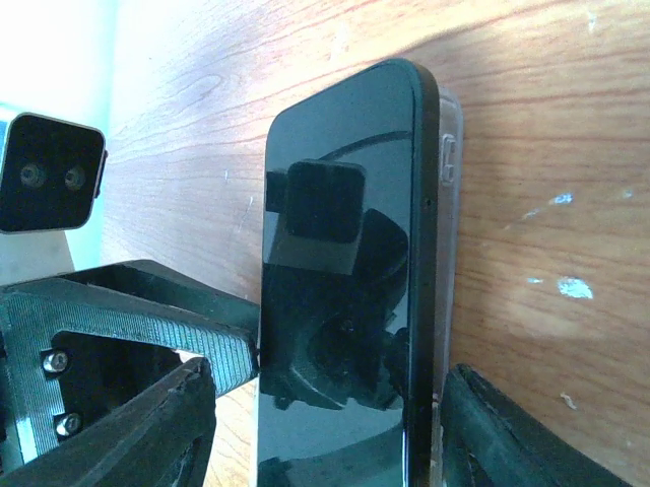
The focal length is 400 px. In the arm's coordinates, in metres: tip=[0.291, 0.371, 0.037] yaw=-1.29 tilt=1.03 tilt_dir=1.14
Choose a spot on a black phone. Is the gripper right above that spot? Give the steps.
Black phone: pixel (346, 401)
Going straight down, the gripper lands at: (349, 373)
Gap right in the picture ≈ -0.002 m
Gap up in the picture ≈ -0.008 m
Picture right, in the arm's axes = (cos(yaw), sin(yaw)) = (cos(-1.29), sin(-1.29)) = (0.277, -0.961)
Picture up, in the arm's axes = (-sin(yaw), cos(yaw)) = (0.961, 0.277)
Move = gap right * picture right + gap up * picture up = -0.002 * (0.277, -0.961) + (-0.008) * (0.961, 0.277) = (-0.008, 0.000) m
Target = tip + move = (0.291, 0.371) + (-0.008, 0.000) = (0.283, 0.371) m
Distance to move = sqrt((-0.008)^2 + 0.000^2) = 0.008 m
Lined up (within 0.02 m)? 0.008 < 0.02, so yes
